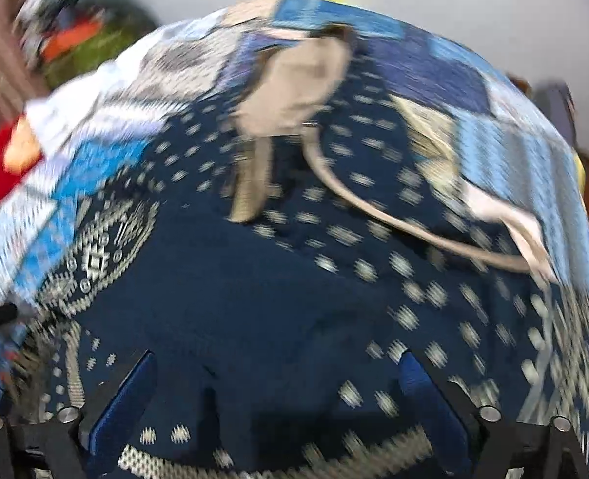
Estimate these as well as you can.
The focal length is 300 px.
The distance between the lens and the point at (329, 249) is 0.196 m.
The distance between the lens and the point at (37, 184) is 0.330 m.
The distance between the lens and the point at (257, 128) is 0.242 m.
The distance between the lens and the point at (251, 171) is 0.210 m.
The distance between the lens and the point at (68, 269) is 0.263 m.
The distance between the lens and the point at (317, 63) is 0.281 m.
